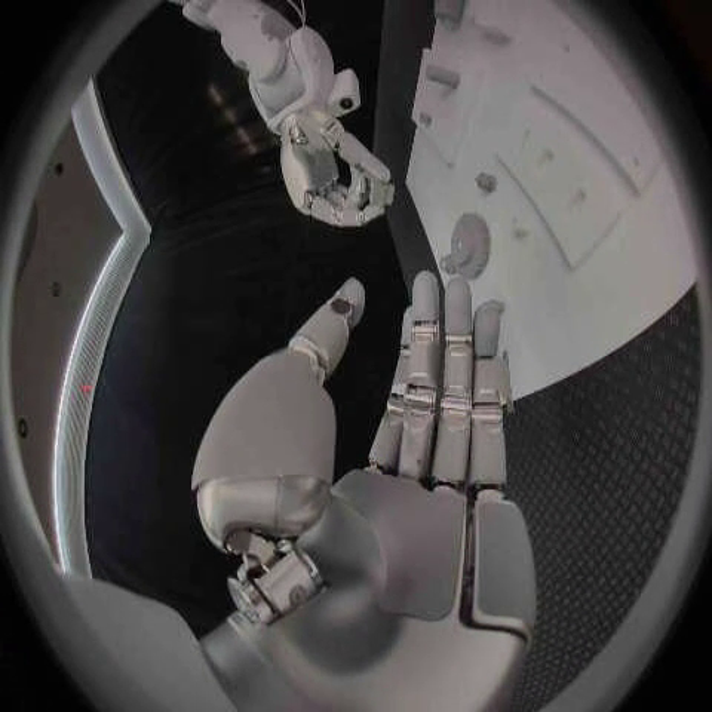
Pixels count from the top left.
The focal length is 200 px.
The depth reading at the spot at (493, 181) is 0.142 meters.
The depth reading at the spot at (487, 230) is 0.169 meters.
